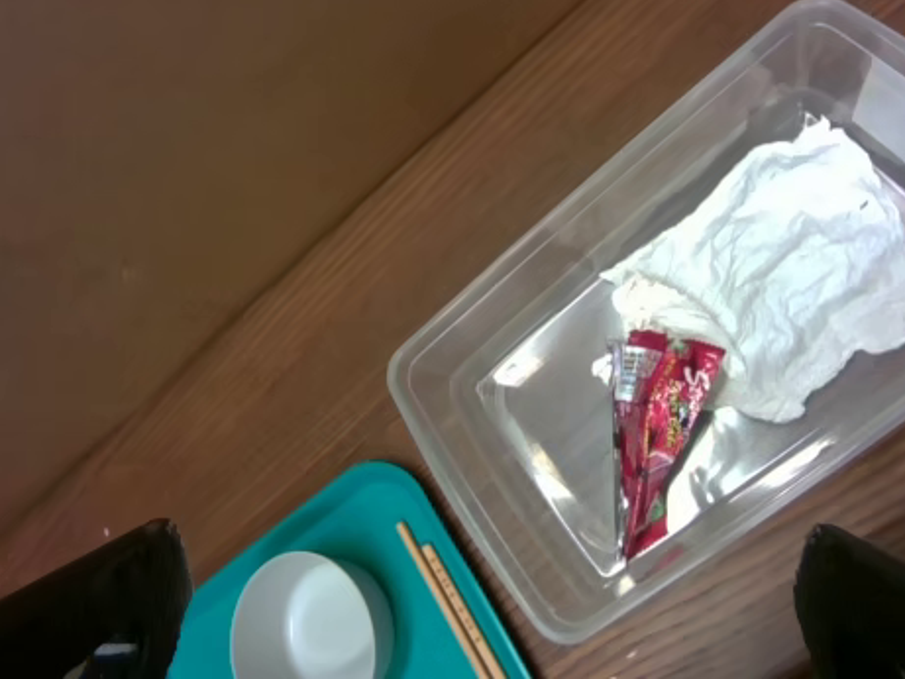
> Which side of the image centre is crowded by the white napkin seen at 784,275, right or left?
Right.
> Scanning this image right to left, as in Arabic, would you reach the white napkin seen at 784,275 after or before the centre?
Before.
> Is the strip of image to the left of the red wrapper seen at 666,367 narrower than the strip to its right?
No.
